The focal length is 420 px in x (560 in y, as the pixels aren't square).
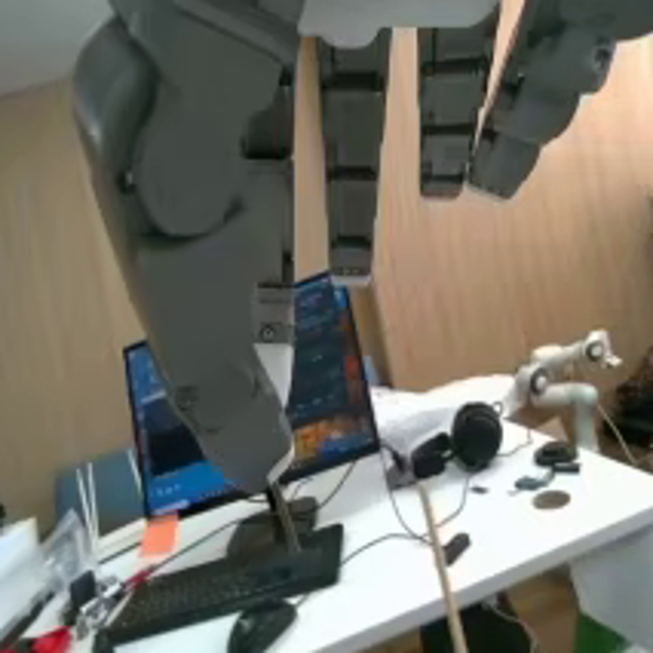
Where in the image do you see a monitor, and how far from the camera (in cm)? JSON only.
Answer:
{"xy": [326, 372], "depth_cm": 94.4}

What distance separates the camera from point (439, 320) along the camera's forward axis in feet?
8.187

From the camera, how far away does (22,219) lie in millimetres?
2602

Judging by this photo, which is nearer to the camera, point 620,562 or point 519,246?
point 620,562

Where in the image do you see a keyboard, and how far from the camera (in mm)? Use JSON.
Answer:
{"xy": [234, 584], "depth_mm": 759}

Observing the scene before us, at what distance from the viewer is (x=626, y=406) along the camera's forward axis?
8.607ft

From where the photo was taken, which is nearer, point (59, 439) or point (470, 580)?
point (470, 580)

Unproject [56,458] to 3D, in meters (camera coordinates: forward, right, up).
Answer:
(2.552, -1.656, -0.610)

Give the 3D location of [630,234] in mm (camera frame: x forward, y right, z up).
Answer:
(2698, 1964, 449)

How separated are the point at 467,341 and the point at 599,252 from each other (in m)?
1.004

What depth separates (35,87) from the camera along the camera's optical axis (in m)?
2.650

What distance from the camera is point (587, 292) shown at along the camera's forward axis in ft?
8.678

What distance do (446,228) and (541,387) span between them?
86.7cm

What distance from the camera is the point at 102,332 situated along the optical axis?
8.580 feet

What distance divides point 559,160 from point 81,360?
314.6 centimetres

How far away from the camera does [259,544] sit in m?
0.882

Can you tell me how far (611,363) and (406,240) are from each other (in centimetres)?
130.3

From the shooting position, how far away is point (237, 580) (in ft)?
2.512

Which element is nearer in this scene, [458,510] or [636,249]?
[458,510]

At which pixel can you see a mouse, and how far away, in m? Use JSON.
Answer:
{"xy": [262, 633], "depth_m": 0.590}

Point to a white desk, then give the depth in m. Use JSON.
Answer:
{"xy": [363, 602], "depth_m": 0.621}
